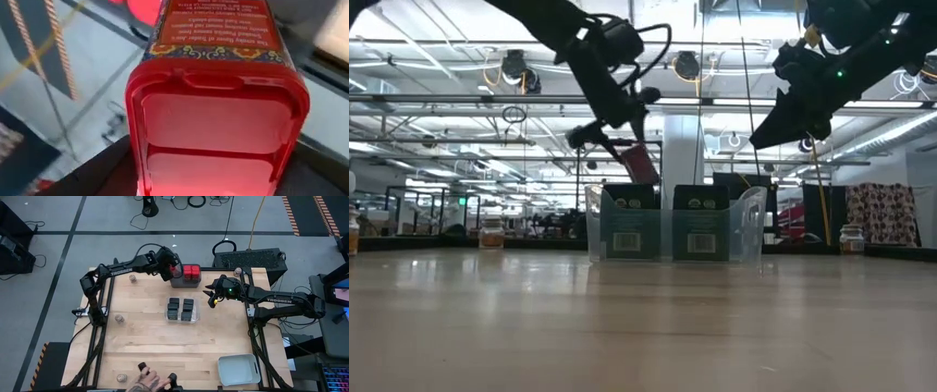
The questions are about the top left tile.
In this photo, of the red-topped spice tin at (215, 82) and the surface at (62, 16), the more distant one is the surface at (62, 16).
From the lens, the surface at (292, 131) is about 0.073 m away.
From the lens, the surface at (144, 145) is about 0.081 m away.
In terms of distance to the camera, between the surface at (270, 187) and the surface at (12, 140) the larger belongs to the surface at (12, 140).
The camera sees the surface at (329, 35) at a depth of 0.235 m.
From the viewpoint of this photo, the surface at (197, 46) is 0.074 m away.
